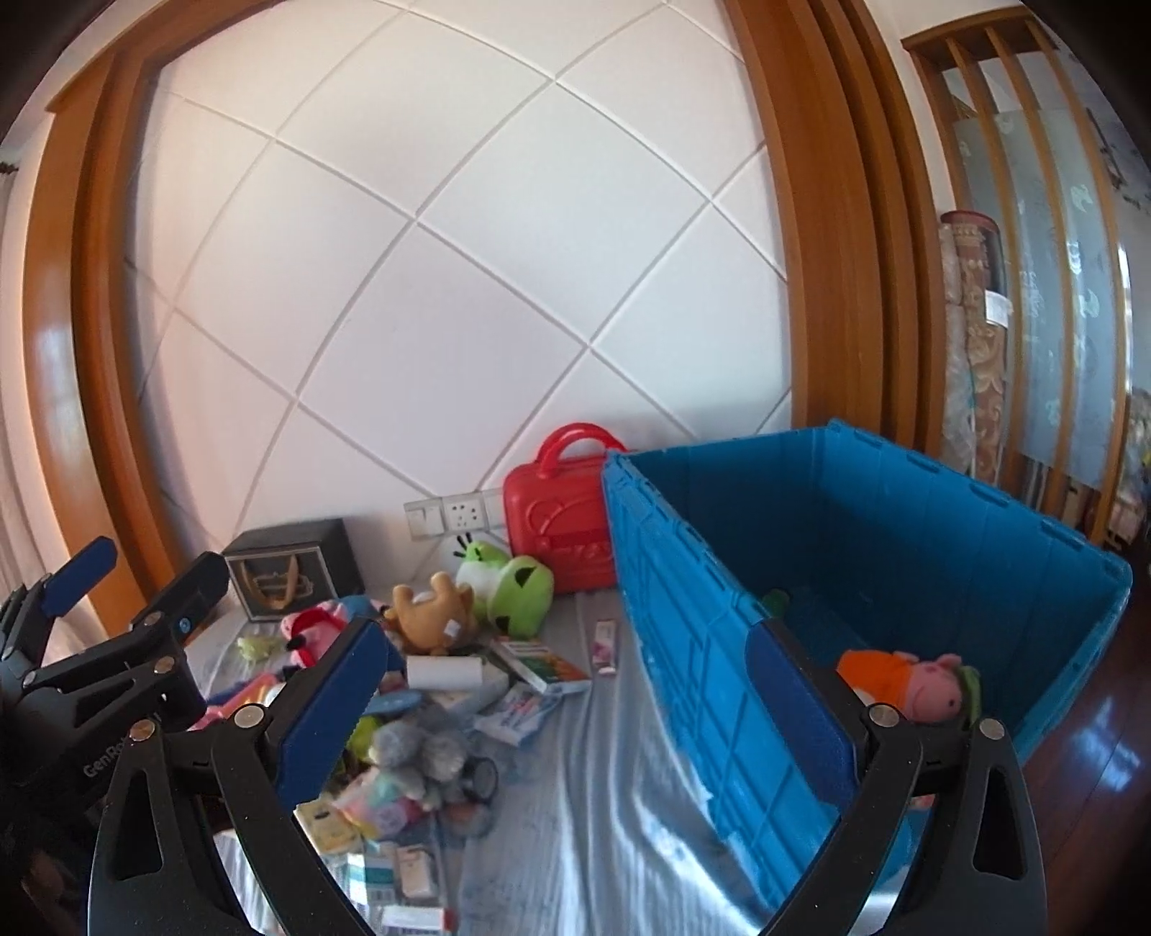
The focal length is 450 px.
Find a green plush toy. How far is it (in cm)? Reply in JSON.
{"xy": [513, 590], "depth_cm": 69.1}
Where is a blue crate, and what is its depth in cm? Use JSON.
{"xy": [889, 551], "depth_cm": 51.8}
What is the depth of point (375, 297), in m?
0.730
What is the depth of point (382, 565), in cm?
91.7
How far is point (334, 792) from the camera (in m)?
0.368
